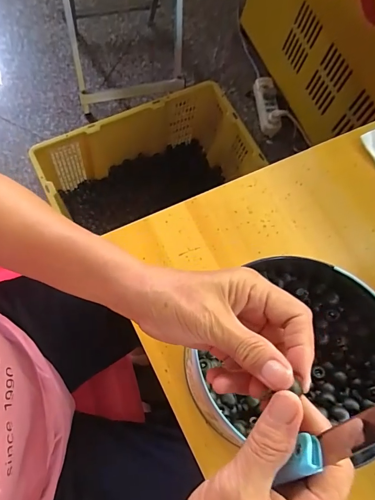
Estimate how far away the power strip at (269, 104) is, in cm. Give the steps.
Endpoints: (260, 76), (272, 137)
Real size ~ 19.7 cm
Size in the image = sqrt((272 - 260)**2 + (137 - 76)**2) = 62 px
Focal length ~ 350 px
Distance from the camera = focal length * real size / size in the image = 350 * 19.7 / 62 = 111.2 cm
